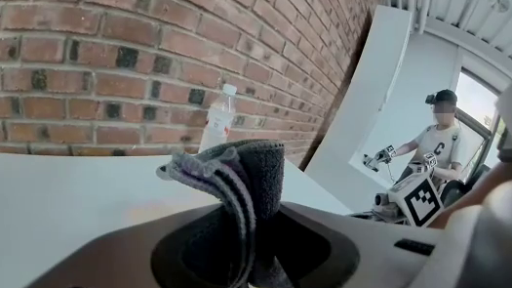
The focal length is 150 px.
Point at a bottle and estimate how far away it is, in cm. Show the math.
Pixel: (221, 110)
Edges: (208, 116), (231, 123)
Size in the image = sqrt((231 - 208)^2 + (123 - 116)^2) = 24 px
True size: about 6.0 cm
Distance = focal length * true size / size in the image = 150 * 6.0 / 24 = 37.5 cm
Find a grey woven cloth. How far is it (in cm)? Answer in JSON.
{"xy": [241, 173], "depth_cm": 7.7}
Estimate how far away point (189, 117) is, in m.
0.392
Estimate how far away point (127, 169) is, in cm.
27.3
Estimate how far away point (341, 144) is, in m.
0.925
